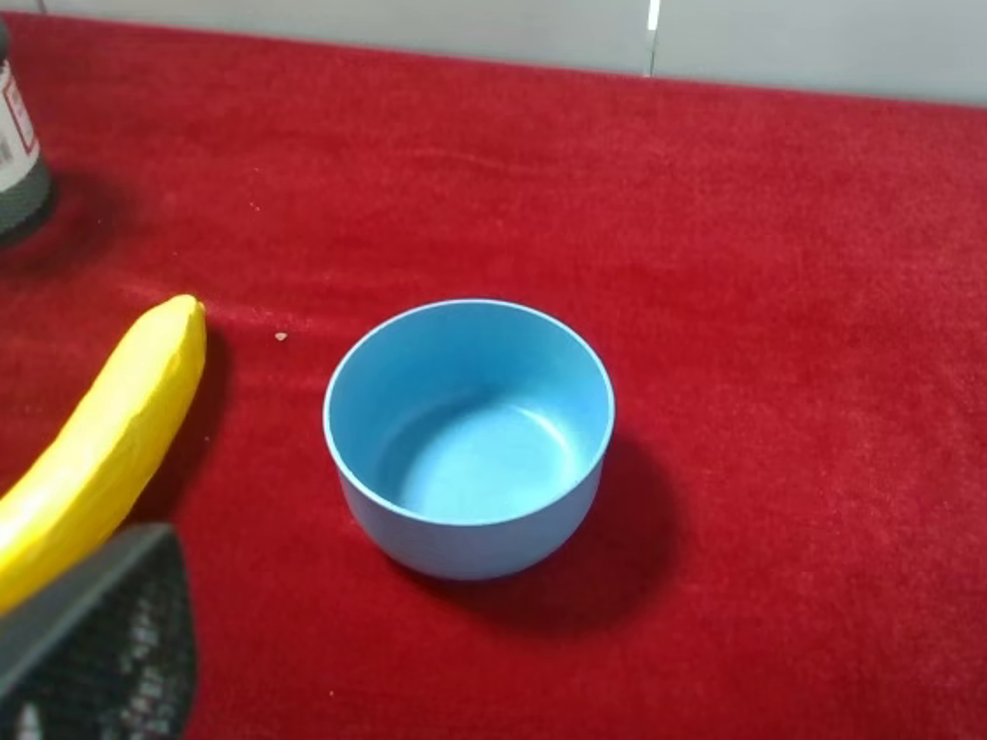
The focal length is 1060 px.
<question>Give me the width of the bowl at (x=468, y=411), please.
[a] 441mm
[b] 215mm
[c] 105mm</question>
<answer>c</answer>
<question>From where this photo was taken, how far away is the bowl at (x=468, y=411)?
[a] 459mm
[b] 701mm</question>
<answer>a</answer>
